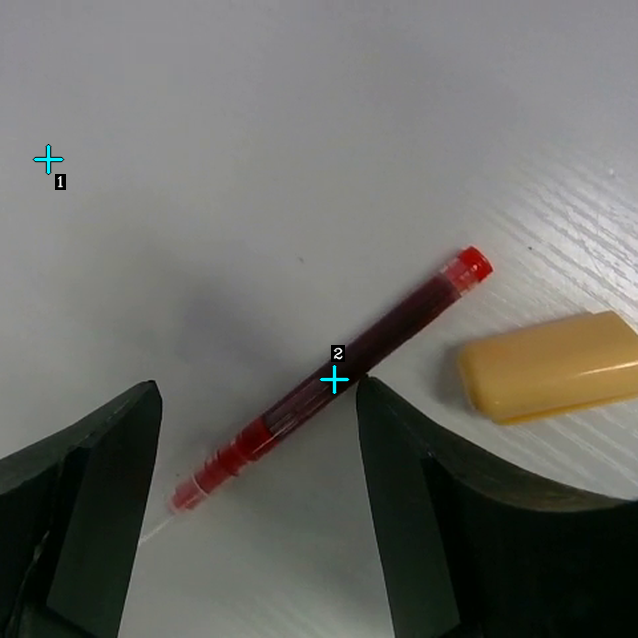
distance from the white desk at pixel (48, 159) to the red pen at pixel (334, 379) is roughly 11.2 centimeters
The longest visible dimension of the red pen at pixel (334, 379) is 11.5 centimeters.
